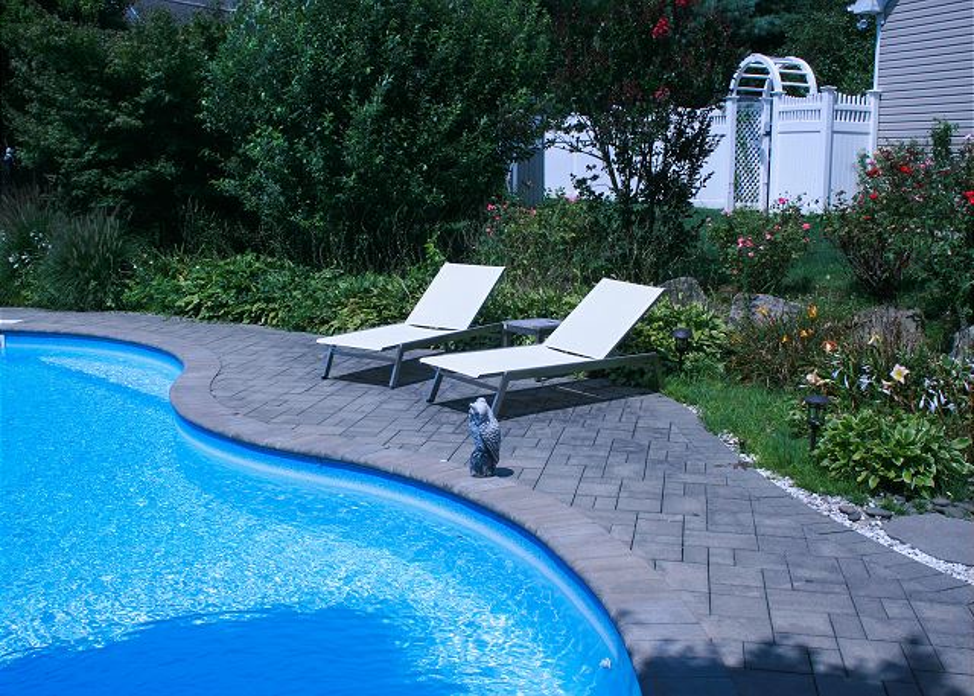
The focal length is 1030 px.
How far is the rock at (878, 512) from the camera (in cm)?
542.6
